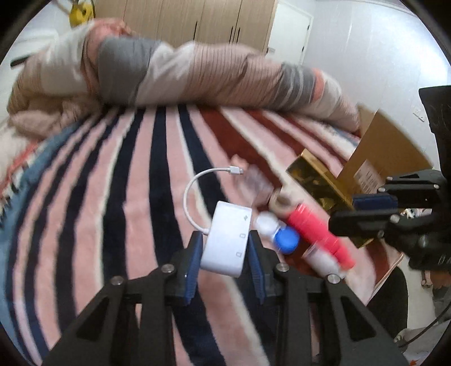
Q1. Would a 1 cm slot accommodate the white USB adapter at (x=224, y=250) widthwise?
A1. no

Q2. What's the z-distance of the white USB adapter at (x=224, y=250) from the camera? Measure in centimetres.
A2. 10.7 cm

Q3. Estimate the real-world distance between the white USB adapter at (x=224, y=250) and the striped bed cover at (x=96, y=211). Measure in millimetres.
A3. 191 mm

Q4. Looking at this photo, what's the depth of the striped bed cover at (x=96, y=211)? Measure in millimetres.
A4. 185 mm

